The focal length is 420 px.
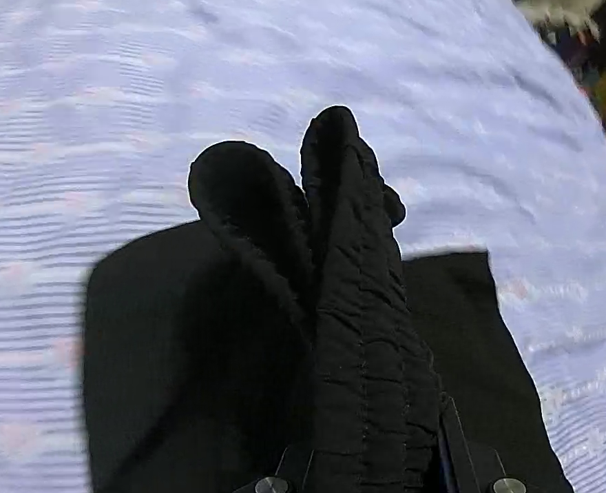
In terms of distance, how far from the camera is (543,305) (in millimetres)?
320

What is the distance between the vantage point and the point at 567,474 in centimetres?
24.5

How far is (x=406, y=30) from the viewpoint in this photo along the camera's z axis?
477mm

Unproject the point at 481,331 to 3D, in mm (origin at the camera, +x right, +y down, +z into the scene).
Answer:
(124, 59, 273)

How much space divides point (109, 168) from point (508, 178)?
362 millimetres

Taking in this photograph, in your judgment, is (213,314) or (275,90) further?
(275,90)

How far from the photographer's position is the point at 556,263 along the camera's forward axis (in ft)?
1.150

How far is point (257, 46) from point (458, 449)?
1.294 feet

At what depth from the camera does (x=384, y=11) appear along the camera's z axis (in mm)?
491

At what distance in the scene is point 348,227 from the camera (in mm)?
113

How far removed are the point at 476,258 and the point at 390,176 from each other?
0.316 feet

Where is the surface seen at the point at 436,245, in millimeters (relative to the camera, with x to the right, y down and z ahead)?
(103, -2, 319)

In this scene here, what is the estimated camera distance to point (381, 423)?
0.268 feet

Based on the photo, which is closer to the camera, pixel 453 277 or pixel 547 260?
pixel 453 277

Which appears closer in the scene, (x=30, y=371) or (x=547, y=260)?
(x=30, y=371)

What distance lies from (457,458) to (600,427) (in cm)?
31.9

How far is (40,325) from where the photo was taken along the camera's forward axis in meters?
0.222

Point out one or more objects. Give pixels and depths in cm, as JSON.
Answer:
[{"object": "pants", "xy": [155, 344], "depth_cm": 20.9}, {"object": "gathered elastic waistband", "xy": [354, 261], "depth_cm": 10.7}]
